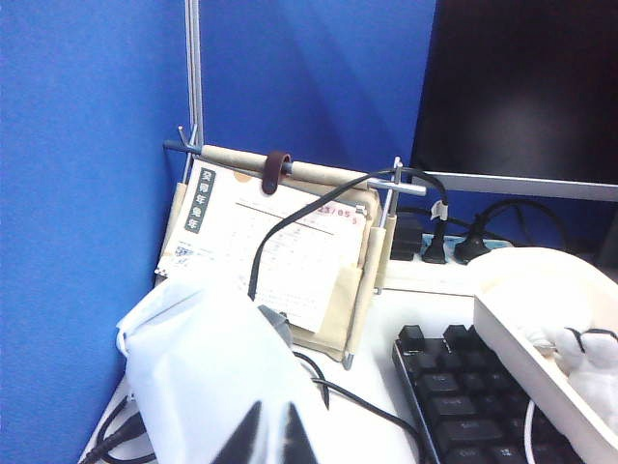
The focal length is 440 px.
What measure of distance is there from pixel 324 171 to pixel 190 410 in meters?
0.212

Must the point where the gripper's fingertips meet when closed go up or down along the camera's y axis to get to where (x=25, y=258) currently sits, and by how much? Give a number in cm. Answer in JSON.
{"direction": "up", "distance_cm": 2.6}

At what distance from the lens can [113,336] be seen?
0.322 m

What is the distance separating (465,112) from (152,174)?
0.280 meters

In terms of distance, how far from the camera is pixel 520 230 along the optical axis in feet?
1.922

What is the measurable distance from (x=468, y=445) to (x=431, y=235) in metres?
0.284

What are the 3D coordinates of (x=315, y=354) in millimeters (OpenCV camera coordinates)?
(-2, 104, 378)

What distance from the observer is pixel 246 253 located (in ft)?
1.265

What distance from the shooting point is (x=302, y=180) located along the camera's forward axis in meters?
0.379

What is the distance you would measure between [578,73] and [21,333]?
43.6cm

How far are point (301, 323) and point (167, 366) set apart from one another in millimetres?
126

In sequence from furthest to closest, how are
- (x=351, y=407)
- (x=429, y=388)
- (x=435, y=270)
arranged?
1. (x=435, y=270)
2. (x=351, y=407)
3. (x=429, y=388)

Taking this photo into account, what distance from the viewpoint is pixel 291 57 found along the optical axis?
0.499 metres

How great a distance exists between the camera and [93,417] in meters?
0.293

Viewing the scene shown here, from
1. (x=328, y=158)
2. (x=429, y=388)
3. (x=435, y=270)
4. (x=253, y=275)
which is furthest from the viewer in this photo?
(x=328, y=158)

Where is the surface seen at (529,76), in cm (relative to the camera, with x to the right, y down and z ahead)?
(17.9, -13.2, 37.1)

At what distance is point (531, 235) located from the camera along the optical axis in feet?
1.930

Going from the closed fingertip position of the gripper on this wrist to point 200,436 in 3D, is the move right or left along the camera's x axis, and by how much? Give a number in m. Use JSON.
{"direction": "left", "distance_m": 0.053}

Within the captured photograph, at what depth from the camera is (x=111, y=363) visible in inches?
12.60

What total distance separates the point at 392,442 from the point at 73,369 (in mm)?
212

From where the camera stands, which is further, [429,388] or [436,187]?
[436,187]

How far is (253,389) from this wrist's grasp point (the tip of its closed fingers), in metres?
0.176

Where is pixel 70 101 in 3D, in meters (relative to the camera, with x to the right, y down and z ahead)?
(-0.139, -0.074, 0.249)

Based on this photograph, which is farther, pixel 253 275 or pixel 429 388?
pixel 253 275

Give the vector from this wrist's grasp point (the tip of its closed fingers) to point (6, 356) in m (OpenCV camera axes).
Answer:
(-0.134, 0.019, 0.107)

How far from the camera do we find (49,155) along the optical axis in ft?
0.761

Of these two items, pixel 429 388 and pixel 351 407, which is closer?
pixel 429 388
